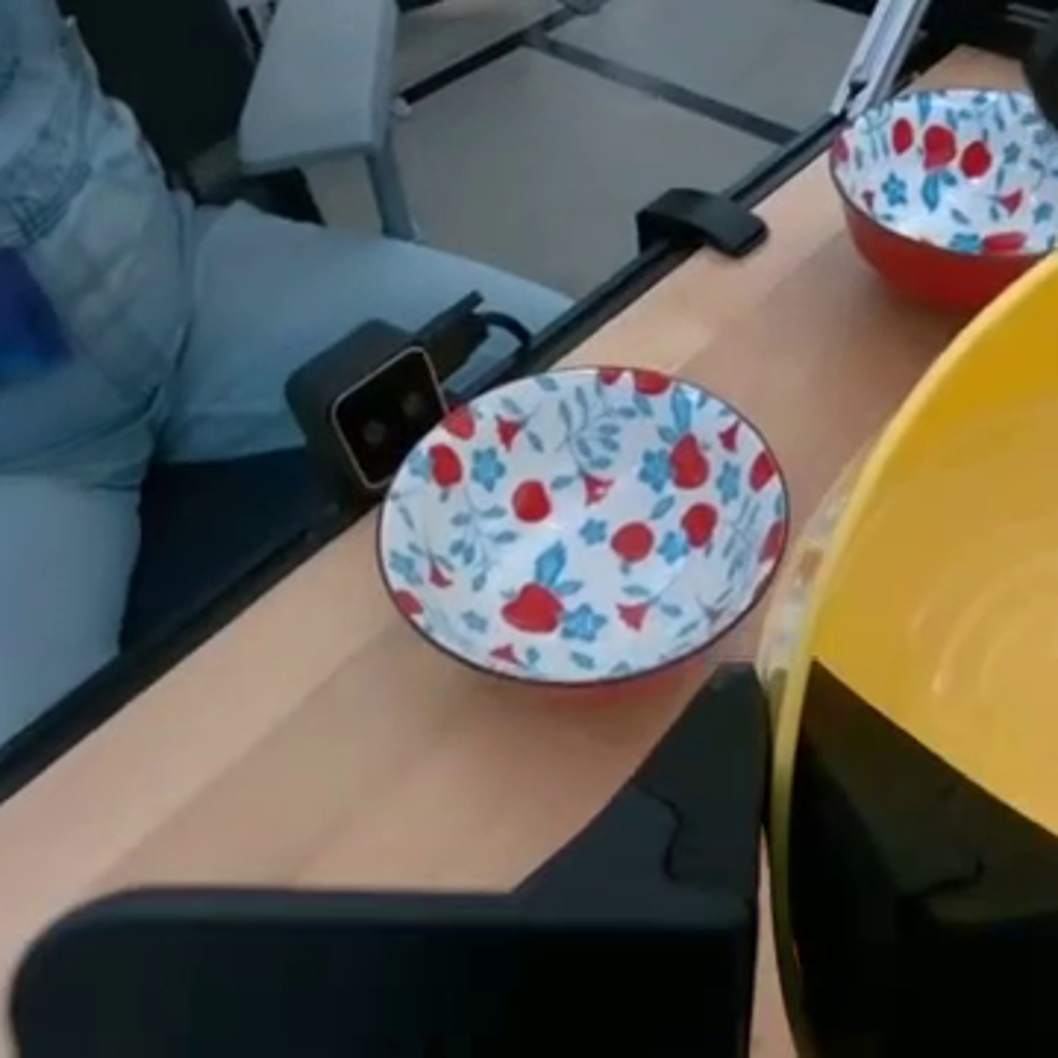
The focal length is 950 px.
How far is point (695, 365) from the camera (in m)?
0.394
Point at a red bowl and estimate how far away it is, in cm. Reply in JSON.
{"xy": [974, 189], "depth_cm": 42.6}
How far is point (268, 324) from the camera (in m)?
0.728
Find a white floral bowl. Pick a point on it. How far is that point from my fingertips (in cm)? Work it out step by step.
Where the fingertips would meet: pixel (753, 697), depth ≈ 10.9 cm
White floral bowl: pixel (583, 524), depth ≈ 32.7 cm
Ahead = object depth − fingertip depth = 32.7 − 10.9 = 21.8 cm
Right of the fingertips ≈ -3.7 cm
Down from the fingertips ≈ -2.2 cm
Straight-line distance = √(ahead² + right² + down²) = √(21.8² + (-3.7)² + (-2.2)²) = 22.2 cm
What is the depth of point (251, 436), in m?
0.745
